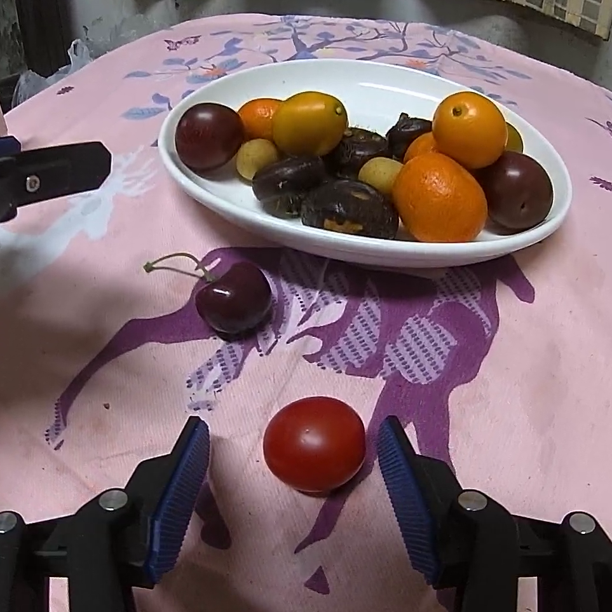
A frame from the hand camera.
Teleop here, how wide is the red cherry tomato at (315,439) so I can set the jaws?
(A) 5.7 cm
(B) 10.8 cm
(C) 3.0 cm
C
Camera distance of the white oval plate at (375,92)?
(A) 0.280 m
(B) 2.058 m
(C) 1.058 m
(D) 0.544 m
A
